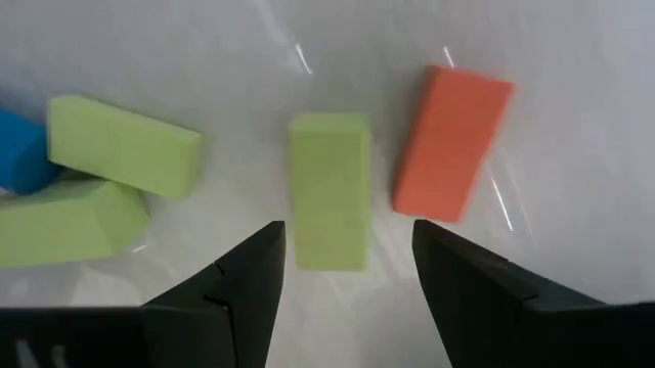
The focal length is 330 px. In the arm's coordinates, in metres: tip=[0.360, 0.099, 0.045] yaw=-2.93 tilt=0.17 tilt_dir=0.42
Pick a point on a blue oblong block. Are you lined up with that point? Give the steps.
Blue oblong block: pixel (28, 173)
Where the gripper would land: (360, 211)
Error right in the image ≈ -0.139 m
Error up in the image ≈ 0.008 m
Image right, in the arm's axes = (cos(yaw), sin(yaw)) = (cos(-2.93), sin(-2.93)) = (-0.978, -0.210)
Image up, in the arm's axes = (-sin(yaw), cos(yaw)) = (0.210, -0.978)
Move = error right × image right + error up × image up = -0.139 × (-0.978, -0.210) + 0.008 × (0.210, -0.978) = (0.138, 0.021) m
Target = tip + move = (0.360, 0.099) + (0.138, 0.021) = (0.498, 0.120) m
Distance to move = √(0.138² + 0.021²) = 0.140 m
Lined up (within 0.02 m)? 0.140 ≥ 0.02, so no
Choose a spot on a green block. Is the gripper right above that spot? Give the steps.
Green block: pixel (117, 144)
Where the gripper would land: (360, 211)
Error right in the image ≈ -0.104 m
Error up in the image ≈ 0.019 m
Image right, in the arm's axes = (cos(yaw), sin(yaw)) = (cos(-2.93), sin(-2.93)) = (-0.978, -0.210)
Image up, in the arm's axes = (-sin(yaw), cos(yaw)) = (0.210, -0.978)
Move = error right × image right + error up × image up = -0.104 × (-0.978, -0.210) + 0.019 × (0.210, -0.978) = (0.106, 0.003) m
Target = tip + move = (0.360, 0.099) + (0.106, 0.003) = (0.466, 0.102) m
Distance to move = √(0.106² + 0.003²) = 0.106 m
Lined up (within 0.02 m)? 0.106 ≥ 0.02, so no
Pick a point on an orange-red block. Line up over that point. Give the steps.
Orange-red block: pixel (467, 96)
Where the gripper would land: (360, 211)
Error right in the image ≈ 0.036 m
Error up in the image ≈ 0.041 m
Image right, in the arm's axes = (cos(yaw), sin(yaw)) = (cos(-2.93), sin(-2.93)) = (-0.978, -0.210)
Image up, in the arm's axes = (-sin(yaw), cos(yaw)) = (0.210, -0.978)
Move = error right × image right + error up × image up = 0.036 × (-0.978, -0.210) + 0.041 × (0.210, -0.978) = (-0.027, -0.048) m
Target = tip + move = (0.360, 0.099) + (-0.027, -0.048) = (0.333, 0.051) m
Distance to move = √((-0.027)² + (-0.048)²) = 0.055 m
Lined up before moving (within 0.02 m)? 0.055 ≥ 0.02, so no
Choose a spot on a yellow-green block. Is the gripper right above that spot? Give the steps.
Yellow-green block: pixel (74, 223)
Where the gripper would land: (360, 211)
Error right in the image ≈ -0.121 m
Error up in the image ≈ -0.013 m
Image right, in the arm's axes = (cos(yaw), sin(yaw)) = (cos(-2.93), sin(-2.93)) = (-0.978, -0.210)
Image up, in the arm's axes = (-sin(yaw), cos(yaw)) = (0.210, -0.978)
Move = error right × image right + error up × image up = -0.121 × (-0.978, -0.210) + (-0.013) × (0.210, -0.978) = (0.116, 0.038) m
Target = tip + move = (0.360, 0.099) + (0.116, 0.038) = (0.476, 0.137) m
Distance to move = √(0.116² + 0.038²) = 0.122 m
Lined up (within 0.02 m)? 0.122 ≥ 0.02, so no
